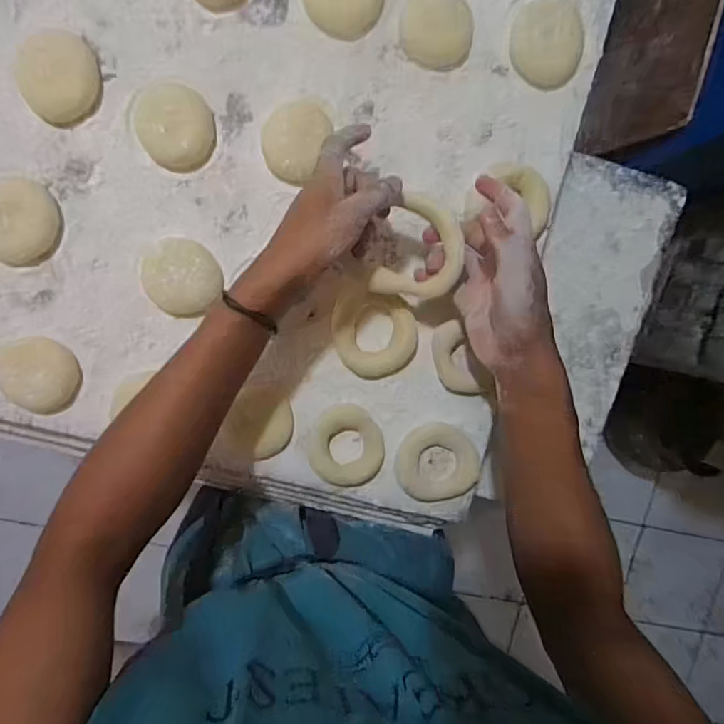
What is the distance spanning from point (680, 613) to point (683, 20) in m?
1.489

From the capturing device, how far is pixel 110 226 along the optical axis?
43.0 cm

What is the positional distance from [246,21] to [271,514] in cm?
44.5

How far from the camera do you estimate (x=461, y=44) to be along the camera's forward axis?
43.2 cm

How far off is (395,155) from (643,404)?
1.065m

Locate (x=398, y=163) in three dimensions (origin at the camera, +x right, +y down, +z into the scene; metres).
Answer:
(0.032, -0.173, 0.445)

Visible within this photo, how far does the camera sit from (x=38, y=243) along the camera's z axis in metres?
0.424

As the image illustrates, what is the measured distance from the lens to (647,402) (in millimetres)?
1231

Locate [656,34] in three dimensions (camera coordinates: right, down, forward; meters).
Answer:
(0.458, -0.509, 0.795)

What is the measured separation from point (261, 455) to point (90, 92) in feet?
1.087

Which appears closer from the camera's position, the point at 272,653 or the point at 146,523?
the point at 272,653

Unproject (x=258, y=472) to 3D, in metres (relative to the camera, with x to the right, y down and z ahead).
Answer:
(-0.095, 0.101, 0.470)

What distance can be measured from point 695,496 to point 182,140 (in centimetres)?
169.0

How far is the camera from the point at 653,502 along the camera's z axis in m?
1.482

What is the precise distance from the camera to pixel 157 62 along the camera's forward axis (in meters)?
0.416

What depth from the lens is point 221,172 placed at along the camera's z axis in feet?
1.423

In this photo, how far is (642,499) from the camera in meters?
1.482

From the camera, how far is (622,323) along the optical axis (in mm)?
578

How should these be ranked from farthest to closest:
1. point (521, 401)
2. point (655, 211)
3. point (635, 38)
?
point (635, 38) → point (655, 211) → point (521, 401)

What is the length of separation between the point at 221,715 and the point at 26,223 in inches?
15.43

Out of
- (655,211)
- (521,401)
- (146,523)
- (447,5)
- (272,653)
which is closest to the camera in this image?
(272,653)

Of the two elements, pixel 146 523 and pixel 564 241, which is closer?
pixel 146 523

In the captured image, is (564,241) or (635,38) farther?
(635,38)
